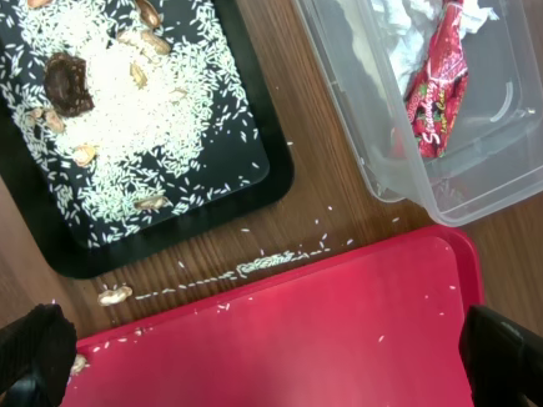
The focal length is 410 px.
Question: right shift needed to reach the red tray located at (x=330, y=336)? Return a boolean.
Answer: True

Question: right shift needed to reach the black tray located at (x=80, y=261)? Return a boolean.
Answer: False

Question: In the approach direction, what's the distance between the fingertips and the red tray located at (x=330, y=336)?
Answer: Approximately 20.4 cm

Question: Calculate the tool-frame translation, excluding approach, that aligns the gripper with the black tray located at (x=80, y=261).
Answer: 14.3 cm left, 11.8 cm down

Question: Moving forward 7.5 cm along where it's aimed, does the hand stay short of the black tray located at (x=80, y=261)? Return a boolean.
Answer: True

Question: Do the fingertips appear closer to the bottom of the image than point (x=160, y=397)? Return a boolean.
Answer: False

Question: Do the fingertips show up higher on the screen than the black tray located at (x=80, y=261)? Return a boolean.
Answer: False

